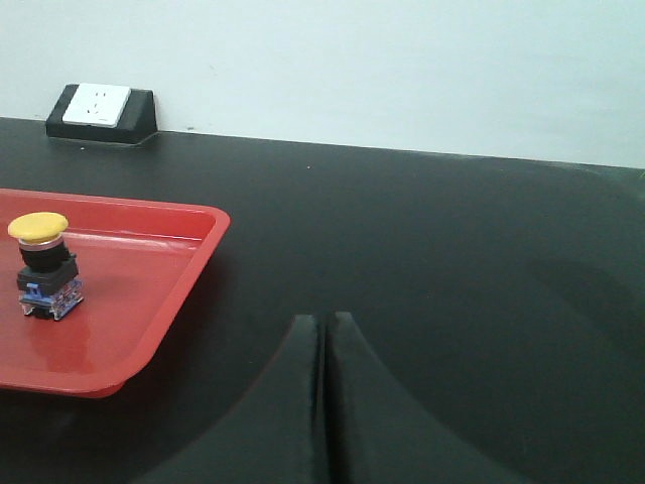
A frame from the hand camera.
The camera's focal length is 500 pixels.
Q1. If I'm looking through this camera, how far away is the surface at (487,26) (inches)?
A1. 29.6 inches

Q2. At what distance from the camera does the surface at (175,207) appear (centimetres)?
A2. 51.6 centimetres

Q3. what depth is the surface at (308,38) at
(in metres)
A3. 0.779 metres

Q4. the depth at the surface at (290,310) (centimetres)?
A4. 41.5 centimetres

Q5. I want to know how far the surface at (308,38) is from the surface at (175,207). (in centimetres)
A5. 40.0 centimetres

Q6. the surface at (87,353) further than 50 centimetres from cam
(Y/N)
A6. N

